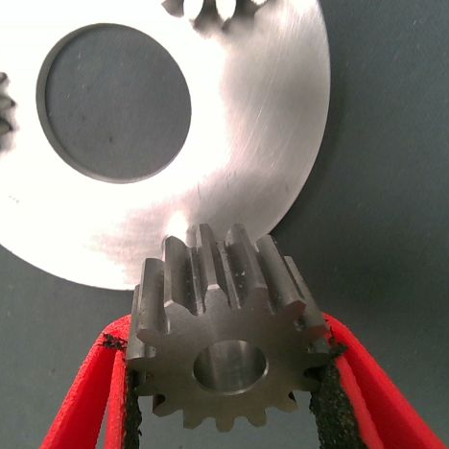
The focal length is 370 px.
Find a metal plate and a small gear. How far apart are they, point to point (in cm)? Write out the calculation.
Metal plate: at (256, 74), depth ≈ 11.5 cm
Small gear: at (228, 330), depth ≈ 7.2 cm
Gap across the image ≈ 6.9 cm
Depth gap = 11.5 − 7.2 = 4.3 cm
Total distance = √(gap across the image² + depth gap²) = √(6.9² + 4.3²) = 8.1 cm
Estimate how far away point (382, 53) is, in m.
0.12
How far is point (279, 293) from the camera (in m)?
0.07
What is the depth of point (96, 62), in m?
0.12
